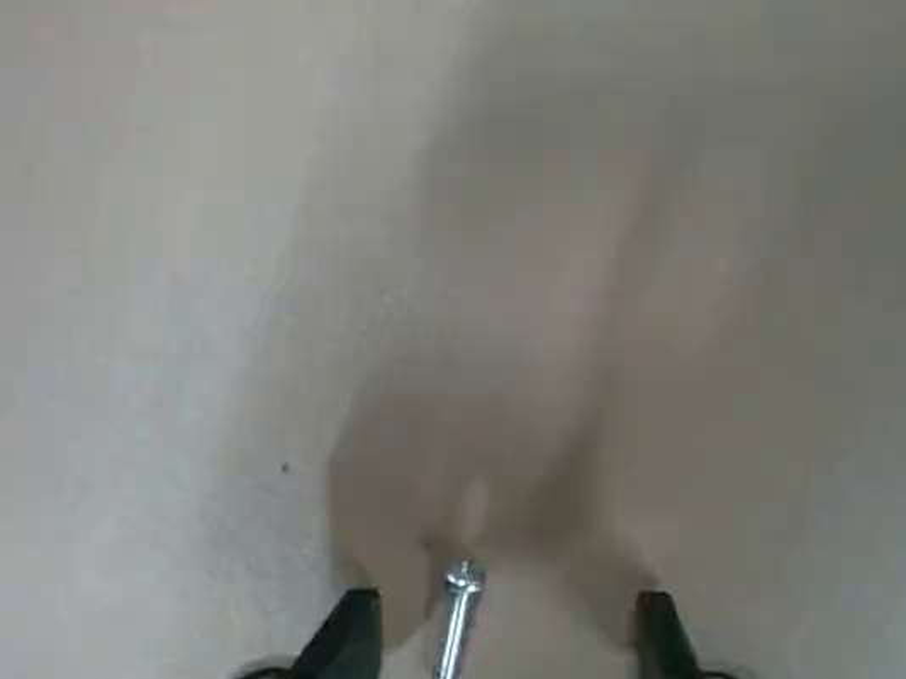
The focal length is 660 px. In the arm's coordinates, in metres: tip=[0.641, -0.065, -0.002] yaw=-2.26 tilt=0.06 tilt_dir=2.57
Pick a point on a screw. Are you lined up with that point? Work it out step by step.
Screw: pixel (455, 623)
Where the gripper would land: (511, 616)
Offset right in the image ~ -0.013 m
Offset up in the image ~ 0.000 m
Image right, in the arm's axes = (cos(yaw), sin(yaw)) = (cos(-2.26), sin(-2.26)) = (-0.636, -0.772)
Image up, in the arm's axes = (-sin(yaw), cos(yaw)) = (0.772, -0.636)
Move = offset right * image right + offset up * image up = -0.013 * (-0.636, -0.772) + 0.000 * (0.772, -0.636) = (0.008, 0.010) m
Target = tip + move = (0.641, -0.065) + (0.008, 0.010) = (0.649, -0.055) m
Distance to move = sqrt(0.008**2 + 0.010**2) = 0.013 m
Lined up (within 0.02 m)? 0.013 < 0.02, so yes
